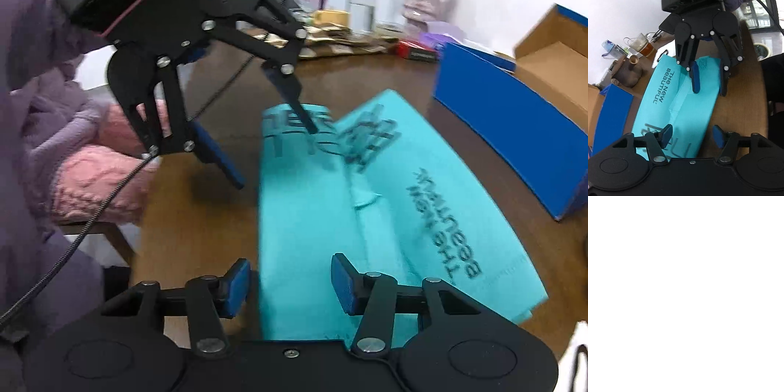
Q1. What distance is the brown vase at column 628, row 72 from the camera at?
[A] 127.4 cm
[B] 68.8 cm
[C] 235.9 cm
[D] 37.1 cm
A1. D

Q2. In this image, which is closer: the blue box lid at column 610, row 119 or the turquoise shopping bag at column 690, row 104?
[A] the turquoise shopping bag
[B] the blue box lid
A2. A

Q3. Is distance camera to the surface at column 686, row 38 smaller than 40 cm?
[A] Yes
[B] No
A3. A

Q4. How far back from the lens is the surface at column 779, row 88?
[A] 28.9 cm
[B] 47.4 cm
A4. A

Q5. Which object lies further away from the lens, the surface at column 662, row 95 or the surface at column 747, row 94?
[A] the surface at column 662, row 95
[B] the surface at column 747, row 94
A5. A

